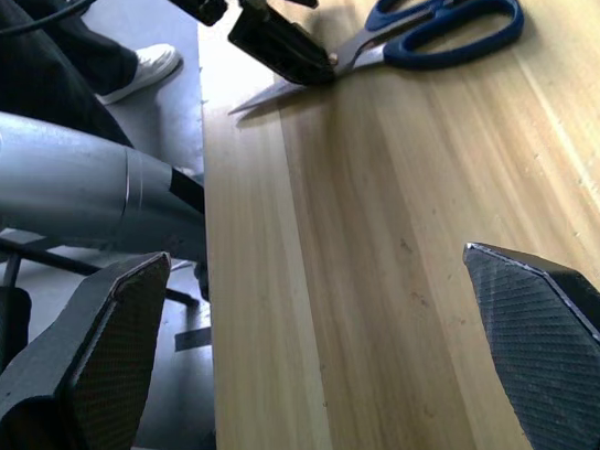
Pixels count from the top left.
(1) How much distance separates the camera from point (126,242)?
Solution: 15.5 in or so.
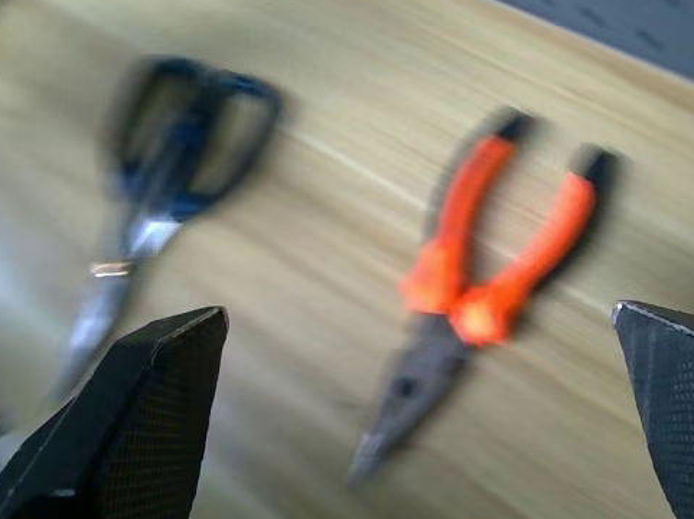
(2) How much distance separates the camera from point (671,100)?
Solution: 8.8 in or so.
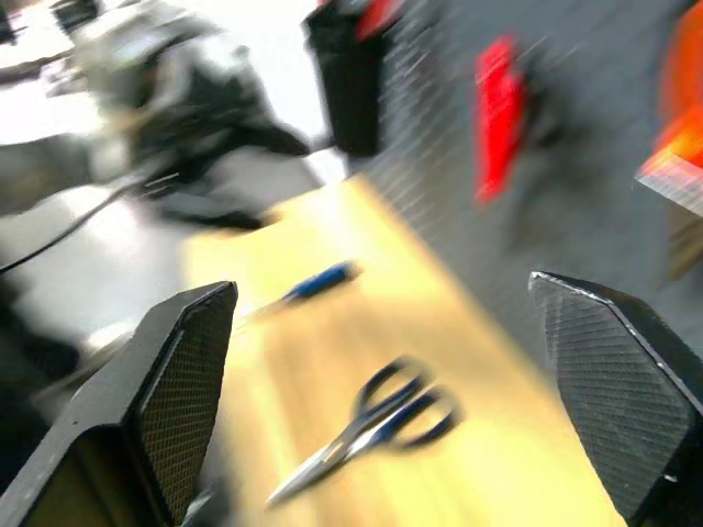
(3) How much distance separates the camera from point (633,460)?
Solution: 2.7 in or so.
